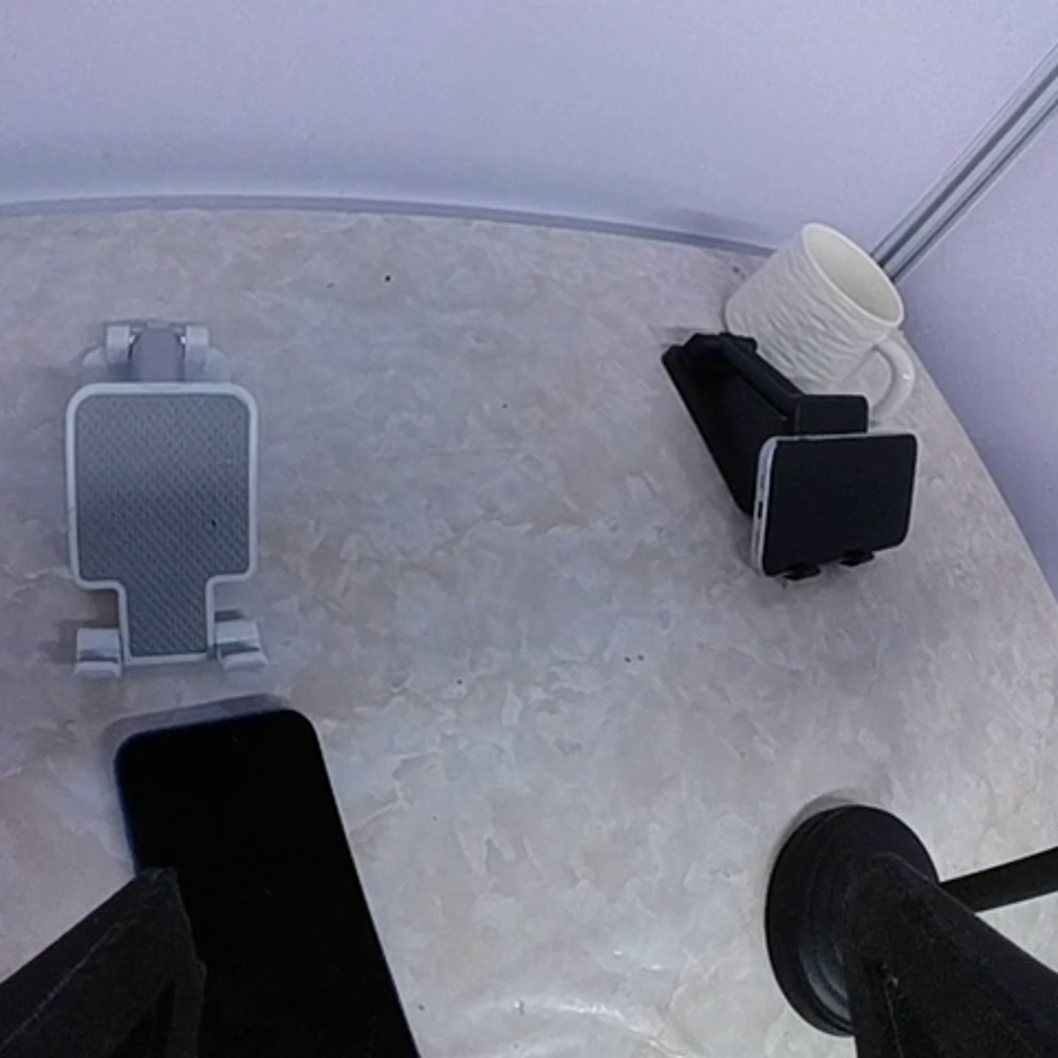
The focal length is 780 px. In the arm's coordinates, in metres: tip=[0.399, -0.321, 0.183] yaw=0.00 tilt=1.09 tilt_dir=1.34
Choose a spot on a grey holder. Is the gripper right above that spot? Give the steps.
Grey holder: pixel (162, 497)
Spot straight below the gripper: (314, 954)
Offset right in the picture ≈ -0.071 m
Offset up in the picture ≈ 0.136 m
Picture right, in the arm's axes = (cos(yaw), sin(yaw)) = (cos(0.00), sin(0.00)) = (1.000, 0.000)
Picture up, in the arm's axes = (-sin(yaw), cos(yaw)) = (0.000, 1.000)
Move = offset right · picture right + offset up · picture up = -0.071 · (1.000, 0.000) + 0.136 · (0.000, 1.000) = (-0.071, 0.136) m
Goal = tip + move = (0.399, -0.321) + (-0.071, 0.136) = (0.328, -0.185) m
Distance to move = √((-0.071)² + 0.136²) = 0.153 m
Lined up (within 0.02 m)? 0.153 ≥ 0.02, so no
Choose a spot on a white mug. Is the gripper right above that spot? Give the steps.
White mug: pixel (821, 309)
Spot straight below the gripper: (314, 954)
Offset right in the picture ≈ 0.252 m
Offset up in the picture ≈ 0.342 m
Picture right, in the arm's axes = (cos(yaw), sin(yaw)) = (cos(0.00), sin(0.00)) = (1.000, 0.000)
Picture up, in the arm's axes = (-sin(yaw), cos(yaw)) = (0.000, 1.000)
Move = offset right · picture right + offset up · picture up = 0.252 · (1.000, 0.000) + 0.342 · (0.000, 1.000) = (0.252, 0.342) m
Goal = tip + move = (0.399, -0.321) + (0.252, 0.342) = (0.651, 0.021) m
Distance to move = √(0.252² + 0.342²) = 0.425 m
Lined up (within 0.02 m)? 0.425 ≥ 0.02, so no
